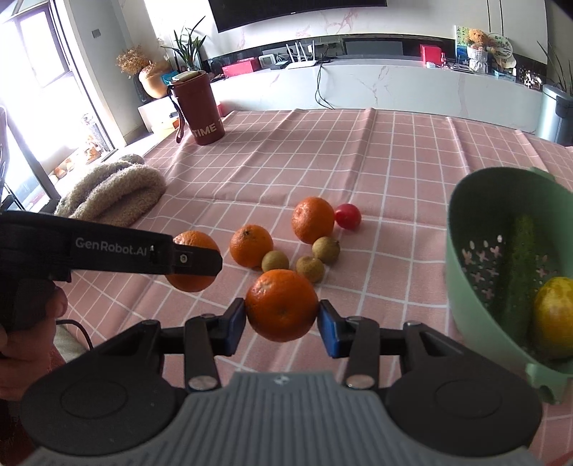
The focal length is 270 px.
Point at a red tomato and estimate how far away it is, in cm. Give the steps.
Location: (347, 216)
Opposite edges: (348, 203), (348, 230)
Apparent size = 230 - 203 = 27 px
True size ~ 2.8 cm
Distance = focal length * true size / apparent size = 270 * 2.8 / 27 = 28.0 cm
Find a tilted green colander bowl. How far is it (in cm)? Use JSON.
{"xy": [462, 229], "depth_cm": 19.3}
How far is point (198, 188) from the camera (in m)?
0.401
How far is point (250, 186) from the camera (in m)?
0.367
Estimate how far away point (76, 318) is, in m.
0.268
